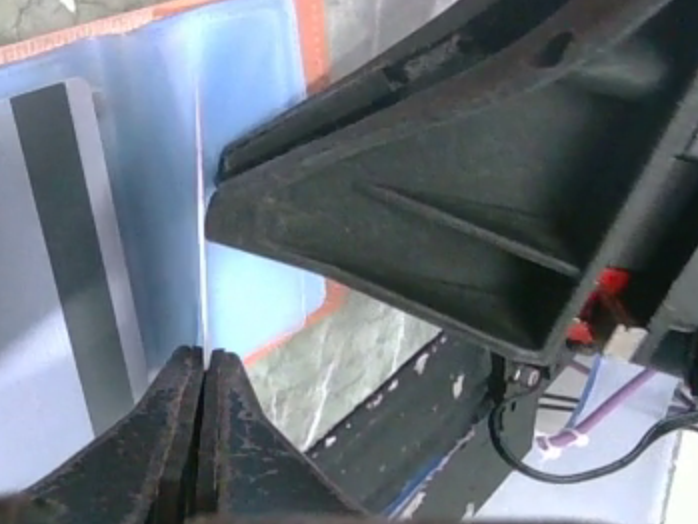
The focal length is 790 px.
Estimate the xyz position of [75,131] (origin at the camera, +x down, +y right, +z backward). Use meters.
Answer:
(-0.028, -0.057, -0.159)

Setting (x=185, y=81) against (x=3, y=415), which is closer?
(x=3, y=415)

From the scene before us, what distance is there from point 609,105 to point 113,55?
10.3cm

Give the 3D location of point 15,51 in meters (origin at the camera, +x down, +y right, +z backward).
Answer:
(-0.042, -0.066, -0.149)

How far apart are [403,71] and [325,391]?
12.8cm

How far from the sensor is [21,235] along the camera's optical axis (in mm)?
152

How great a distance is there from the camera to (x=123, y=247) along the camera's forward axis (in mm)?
173

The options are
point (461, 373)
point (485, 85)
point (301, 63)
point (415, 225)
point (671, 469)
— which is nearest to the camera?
point (485, 85)

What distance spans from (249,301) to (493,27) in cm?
9.5

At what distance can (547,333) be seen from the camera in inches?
6.87

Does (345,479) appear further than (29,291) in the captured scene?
Yes

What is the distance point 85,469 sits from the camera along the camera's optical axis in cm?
8.6

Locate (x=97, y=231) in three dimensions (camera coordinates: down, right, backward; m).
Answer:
(-0.007, -0.055, -0.166)

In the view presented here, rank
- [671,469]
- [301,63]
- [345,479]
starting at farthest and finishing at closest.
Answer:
1. [671,469]
2. [345,479]
3. [301,63]

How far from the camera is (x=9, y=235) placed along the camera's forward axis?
0.150 metres

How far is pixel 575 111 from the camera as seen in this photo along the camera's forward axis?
0.522 ft

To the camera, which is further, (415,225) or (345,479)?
(345,479)

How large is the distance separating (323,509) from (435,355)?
0.259 metres

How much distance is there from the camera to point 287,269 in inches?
9.00

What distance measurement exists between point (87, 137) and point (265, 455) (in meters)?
0.095

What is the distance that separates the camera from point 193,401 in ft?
0.402

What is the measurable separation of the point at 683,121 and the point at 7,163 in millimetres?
126

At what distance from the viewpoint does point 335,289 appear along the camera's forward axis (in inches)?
10.31
